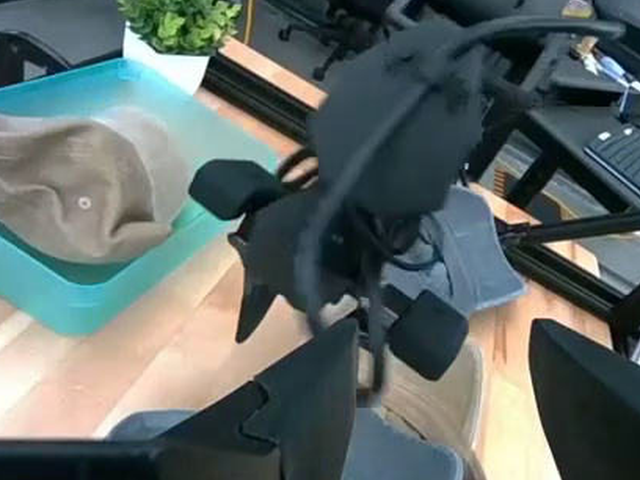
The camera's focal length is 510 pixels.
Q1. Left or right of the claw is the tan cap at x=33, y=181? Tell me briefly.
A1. I'm going with left.

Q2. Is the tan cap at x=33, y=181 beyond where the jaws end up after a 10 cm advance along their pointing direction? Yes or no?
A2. yes

